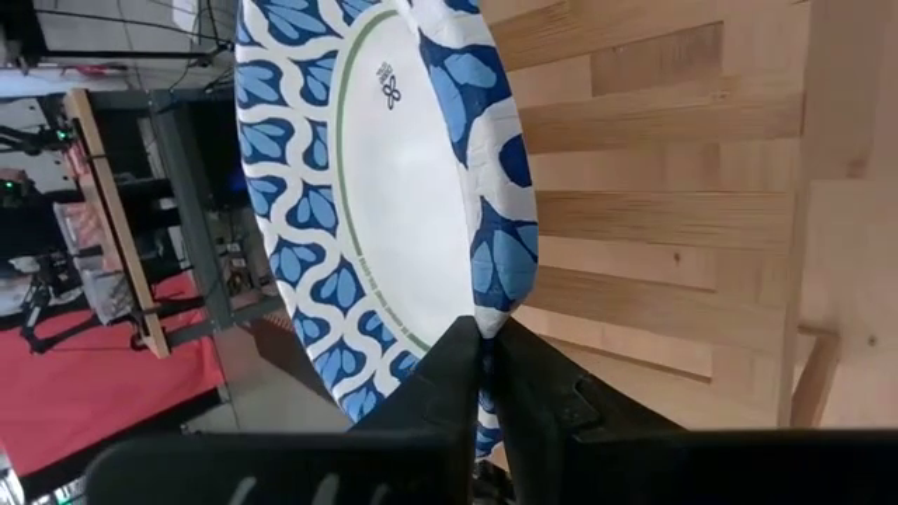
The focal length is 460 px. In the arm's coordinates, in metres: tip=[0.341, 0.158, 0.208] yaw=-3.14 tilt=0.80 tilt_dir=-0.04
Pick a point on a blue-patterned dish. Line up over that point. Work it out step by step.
Blue-patterned dish: at (382, 145)
Going straight down, the gripper lands at: (594, 284)
Offset right in the image ≈ -0.099 m
Offset up in the image ≈ 0.038 m
Image right, in the arm's axes = (cos(yaw), sin(yaw)) = (cos(-3.14), sin(-3.14)) = (-1.000, -0.002)
Image up, in the arm's axes = (-sin(yaw), cos(yaw)) = (0.002, -1.000)
Move = offset right × image right + offset up × image up = -0.099 × (-1.000, -0.002) + 0.038 × (0.002, -1.000) = (0.099, -0.038) m
Target = tip + move = (0.341, 0.158) + (0.099, -0.038) = (0.440, 0.120) m
Distance to move = √(0.099² + (-0.038)²) = 0.106 m
Already lined up (within 0.02 m)? 0.106 ≥ 0.02, so no
